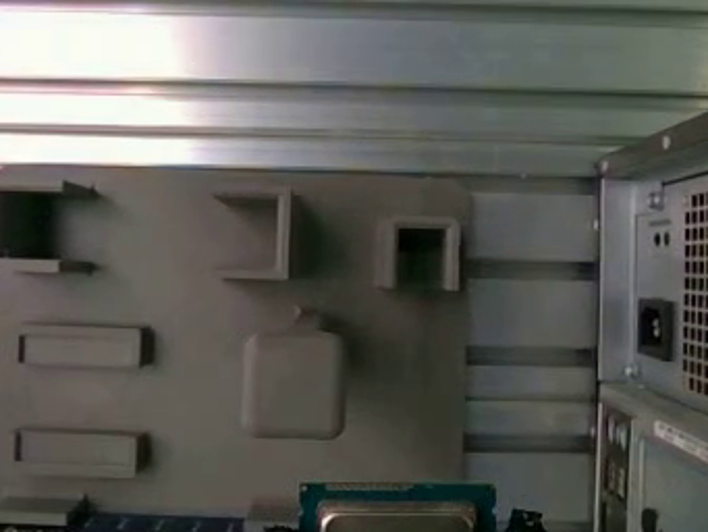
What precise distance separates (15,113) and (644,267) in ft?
0.965

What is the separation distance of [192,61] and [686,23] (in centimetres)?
23.2

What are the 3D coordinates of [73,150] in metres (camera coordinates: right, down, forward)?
(-0.131, -0.054, 0.382)

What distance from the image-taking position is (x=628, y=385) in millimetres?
357

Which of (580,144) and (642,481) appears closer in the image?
(642,481)

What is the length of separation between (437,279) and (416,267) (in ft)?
0.035

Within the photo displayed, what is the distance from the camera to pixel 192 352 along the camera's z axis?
1.223 ft

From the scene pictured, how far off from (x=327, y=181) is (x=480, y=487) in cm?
22.8

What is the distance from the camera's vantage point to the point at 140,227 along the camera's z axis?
0.373 metres

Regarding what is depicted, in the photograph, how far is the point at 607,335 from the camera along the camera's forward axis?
370mm

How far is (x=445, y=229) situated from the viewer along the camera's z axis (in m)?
0.338

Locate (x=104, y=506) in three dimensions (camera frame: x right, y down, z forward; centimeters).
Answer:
(-11.2, 10.8, 37.3)

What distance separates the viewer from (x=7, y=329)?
1.221 ft

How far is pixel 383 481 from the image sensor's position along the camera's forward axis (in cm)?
37.4

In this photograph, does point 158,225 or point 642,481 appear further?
point 158,225

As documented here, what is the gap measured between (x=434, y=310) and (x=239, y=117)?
12.7cm

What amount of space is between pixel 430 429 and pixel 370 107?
15.0cm

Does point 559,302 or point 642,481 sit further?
point 559,302

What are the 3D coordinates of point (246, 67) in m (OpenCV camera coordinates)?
(-0.050, -0.093, 0.381)

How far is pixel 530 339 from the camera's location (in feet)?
1.251

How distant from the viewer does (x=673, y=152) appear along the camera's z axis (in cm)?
28.9
